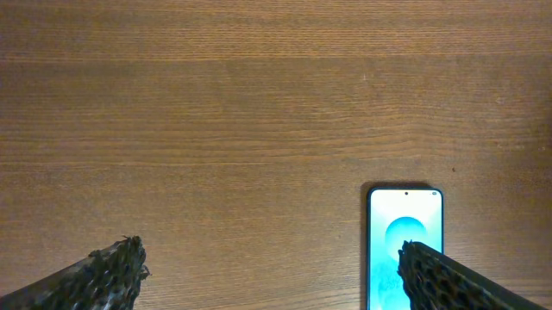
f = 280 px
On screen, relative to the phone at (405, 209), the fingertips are lower.
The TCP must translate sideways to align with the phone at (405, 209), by 12.9 cm to the right.
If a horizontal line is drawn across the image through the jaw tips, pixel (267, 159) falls above it.
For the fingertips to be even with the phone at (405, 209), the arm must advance 15.5 cm.
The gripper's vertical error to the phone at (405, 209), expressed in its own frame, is 9.8 cm down.
